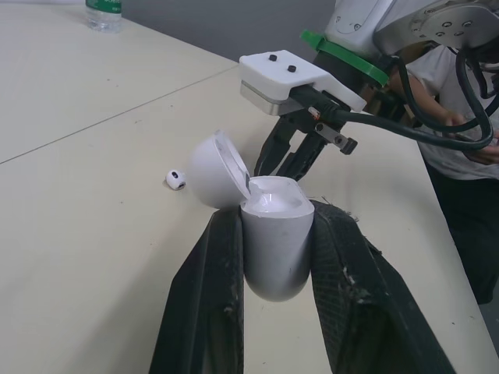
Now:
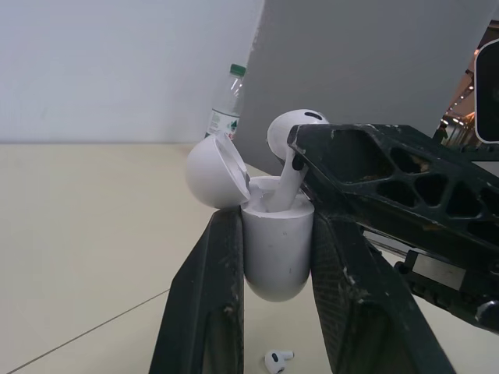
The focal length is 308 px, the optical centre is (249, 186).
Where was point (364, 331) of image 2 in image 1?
on the gripper
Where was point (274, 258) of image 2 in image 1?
moved
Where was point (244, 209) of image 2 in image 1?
moved
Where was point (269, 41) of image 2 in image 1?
out of view
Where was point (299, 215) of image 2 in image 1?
moved
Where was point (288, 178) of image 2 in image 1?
moved
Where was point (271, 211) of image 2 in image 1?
moved
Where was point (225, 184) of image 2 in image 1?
moved
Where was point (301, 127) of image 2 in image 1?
moved
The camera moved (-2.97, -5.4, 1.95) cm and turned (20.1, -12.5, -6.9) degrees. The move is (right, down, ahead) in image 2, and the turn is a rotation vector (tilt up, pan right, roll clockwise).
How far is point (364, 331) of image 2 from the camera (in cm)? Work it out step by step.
Same point in image 1: it moves with the camera, so can't triangulate
Estimated depth ≈ 6.3 cm
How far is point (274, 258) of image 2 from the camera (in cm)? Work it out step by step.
Same point in image 1: it moved, so can't triangulate
Estimated depth ≈ 8.0 cm
